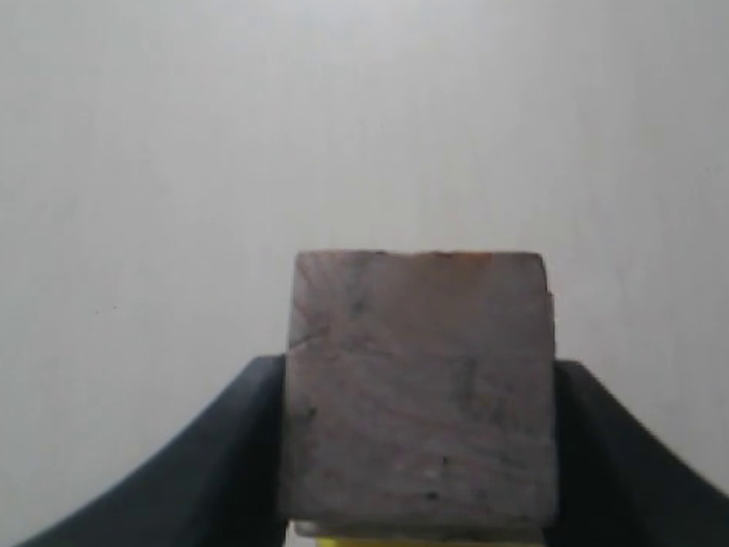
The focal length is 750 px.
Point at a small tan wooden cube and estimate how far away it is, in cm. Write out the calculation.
Position in the image: (421, 414)
Opposite edges: (417, 534), (420, 253)
Span in the image = sqrt((420 - 417)**2 + (534 - 253)**2) = 281 px
Actual span ~ 3.8 cm
Distance = focal length * actual span / span in the image = 750 * 3.8 / 281 = 10.1 cm
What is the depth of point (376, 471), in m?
0.083
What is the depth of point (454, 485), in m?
0.080
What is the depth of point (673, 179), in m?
0.369
